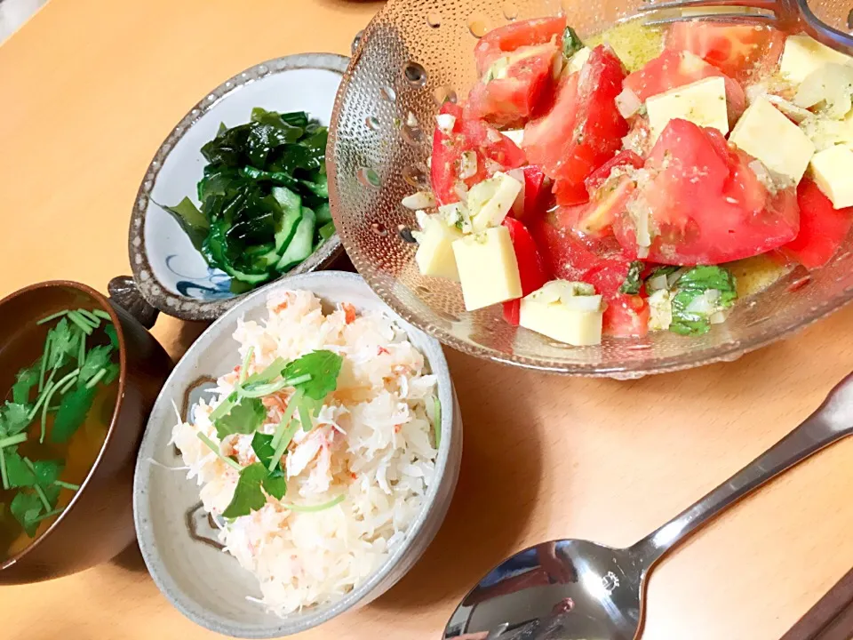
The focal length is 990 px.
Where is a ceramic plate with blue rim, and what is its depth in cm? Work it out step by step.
Pixel: (184, 171)
Opposite edges: (149, 301), (301, 53)
Size in pixels = sqrt((301 - 149)^2 + (301 - 53)^2) = 291 px
Physical size: about 12.1 cm
Distance = focal length * physical size / size in pixels = 990 * 12.1 / 291 = 41.2 cm
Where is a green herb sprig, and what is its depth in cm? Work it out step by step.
Pixel: (253, 416)
Opposite edges: (225, 516), (306, 354)
Size in pixels = sqrt((306 - 225)^2 + (516 - 354)^2) = 181 px
Physical size: about 5.9 cm
Distance = focal length * physical size / size in pixels = 990 * 5.9 / 181 = 32.3 cm
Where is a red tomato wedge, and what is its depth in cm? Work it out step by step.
Pixel: (705, 203)
Opposite edges: (637, 187), (799, 224)
Size in pixels = sqrt((799 - 637)^2 + (224 - 187)^2) = 166 px
Physical size: about 4.8 cm
Distance = focal length * physical size / size in pixels = 990 * 4.8 / 166 = 28.6 cm
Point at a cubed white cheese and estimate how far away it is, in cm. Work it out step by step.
Pixel: (773, 140)
Opposite edges: (744, 114), (805, 169)
Size in pixels = sqrt((805 - 744)^2 + (169 - 114)^2) = 82 px
Physical size: about 2.4 cm
Distance = focal length * physical size / size in pixels = 990 * 2.4 / 82 = 29.0 cm
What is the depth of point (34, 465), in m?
0.351
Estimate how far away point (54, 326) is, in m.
0.374
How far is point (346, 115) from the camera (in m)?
0.343
